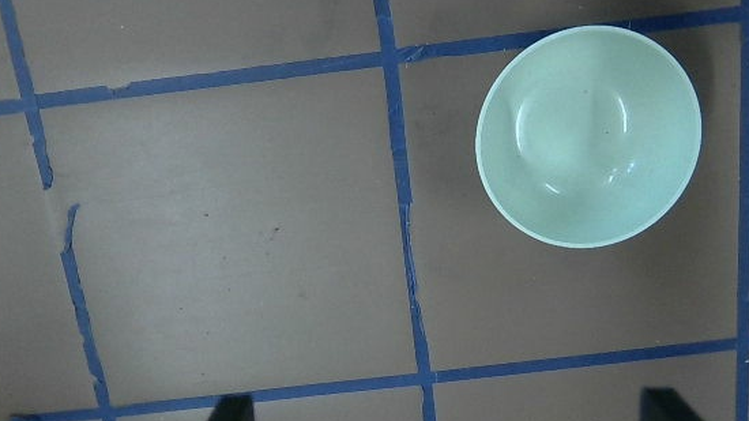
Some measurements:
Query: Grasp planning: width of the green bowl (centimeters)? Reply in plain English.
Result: The real-world width of the green bowl is close to 13.4 centimetres.
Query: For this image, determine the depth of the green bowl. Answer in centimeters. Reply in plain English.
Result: The green bowl appears at a camera distance of 43.3 centimetres.
